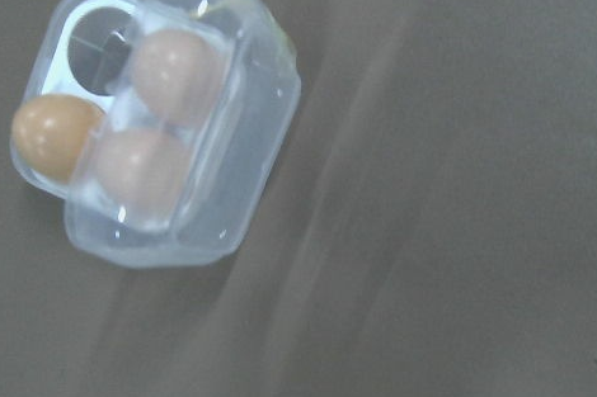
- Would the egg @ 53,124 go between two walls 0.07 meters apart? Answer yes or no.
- yes
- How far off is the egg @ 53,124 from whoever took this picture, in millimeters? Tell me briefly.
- The egg @ 53,124 appears at a camera distance of 266 millimeters.
